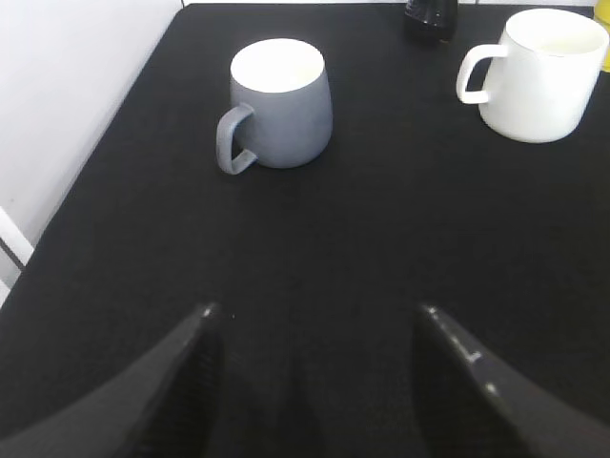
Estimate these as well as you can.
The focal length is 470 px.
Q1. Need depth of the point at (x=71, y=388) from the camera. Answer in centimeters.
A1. About 28.0 centimeters.

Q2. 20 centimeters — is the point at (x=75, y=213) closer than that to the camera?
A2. no

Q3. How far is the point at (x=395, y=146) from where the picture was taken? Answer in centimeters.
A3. The camera is 41.8 centimeters from the point at (x=395, y=146).

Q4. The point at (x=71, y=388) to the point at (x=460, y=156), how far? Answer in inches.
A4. Close to 13.3 inches.

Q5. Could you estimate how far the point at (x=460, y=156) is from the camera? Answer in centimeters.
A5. 40.7 centimeters from the camera.

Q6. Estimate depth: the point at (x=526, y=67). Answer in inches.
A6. Its depth is about 15.2 inches.

